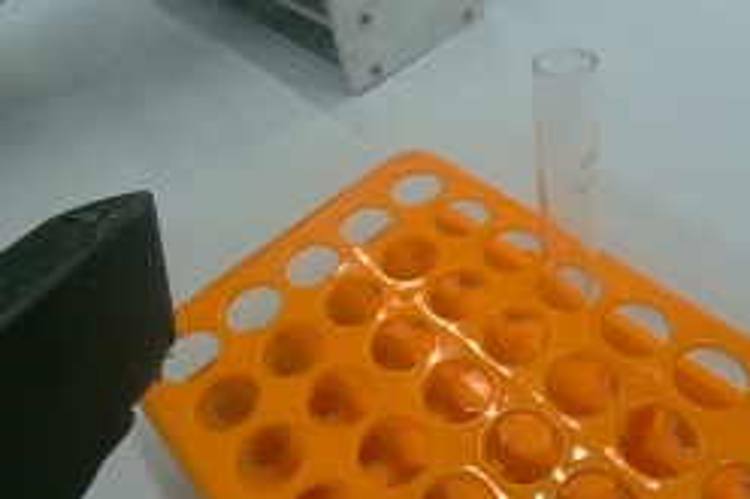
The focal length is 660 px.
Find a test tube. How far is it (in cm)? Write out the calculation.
Position in the image: (567, 101)
Edge pixels: (539, 160), (597, 160)
Size in the image = 597 - 539 = 58 px
True size: about 1.4 cm
Depth = focal length * true size / size in the image = 660 * 1.4 / 58 = 15.9 cm
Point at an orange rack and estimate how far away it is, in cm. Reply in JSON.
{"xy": [449, 418], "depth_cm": 16.9}
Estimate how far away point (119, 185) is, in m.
0.332
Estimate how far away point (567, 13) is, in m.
0.386
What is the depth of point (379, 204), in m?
0.223
